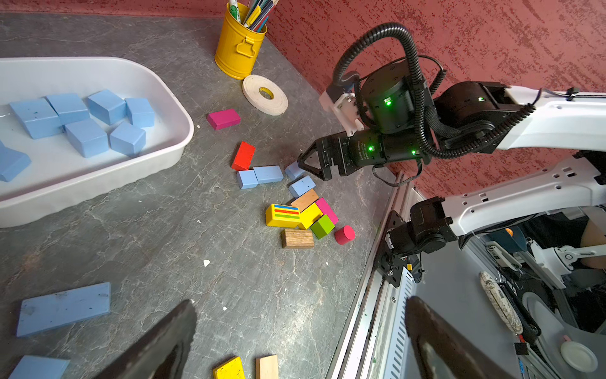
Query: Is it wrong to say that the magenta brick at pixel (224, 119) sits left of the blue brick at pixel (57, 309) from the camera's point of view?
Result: yes
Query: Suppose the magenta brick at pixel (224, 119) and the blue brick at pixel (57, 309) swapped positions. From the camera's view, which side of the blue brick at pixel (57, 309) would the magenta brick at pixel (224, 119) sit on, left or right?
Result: left
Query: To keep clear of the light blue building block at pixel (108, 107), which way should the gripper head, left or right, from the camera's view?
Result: right
